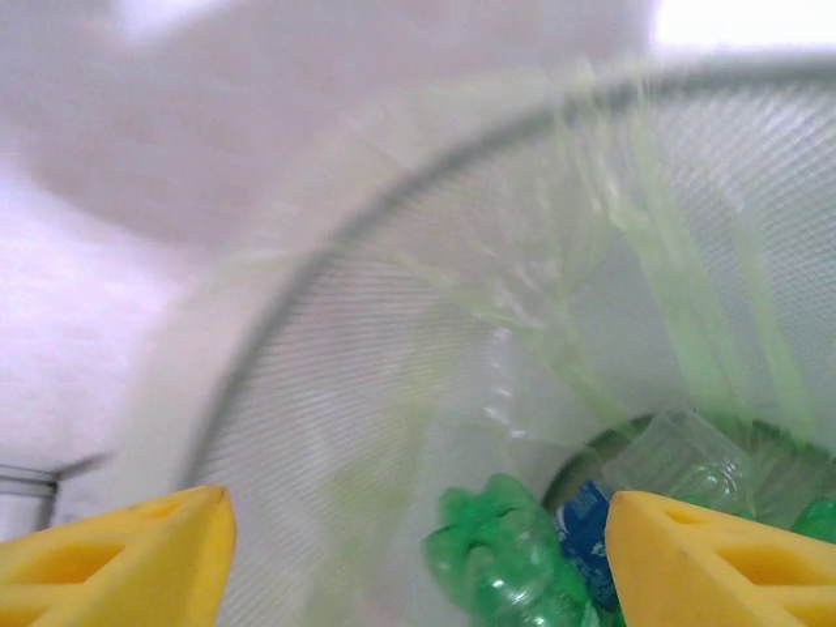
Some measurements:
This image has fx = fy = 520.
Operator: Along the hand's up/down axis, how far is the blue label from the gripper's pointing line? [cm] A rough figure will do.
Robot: down by 16 cm
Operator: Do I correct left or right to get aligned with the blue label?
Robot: right
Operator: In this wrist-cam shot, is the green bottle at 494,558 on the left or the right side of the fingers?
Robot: right
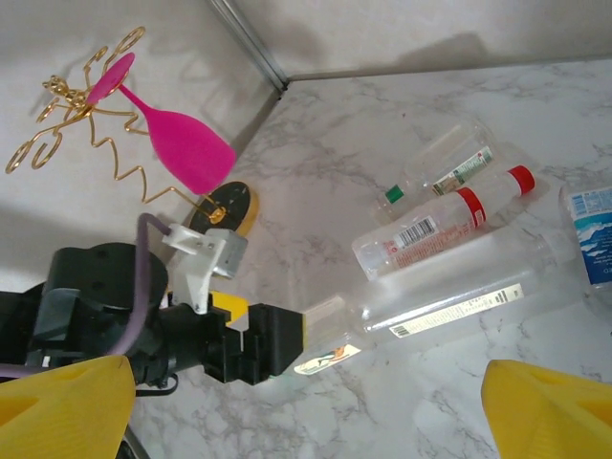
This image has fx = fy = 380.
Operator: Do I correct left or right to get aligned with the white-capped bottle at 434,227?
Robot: right
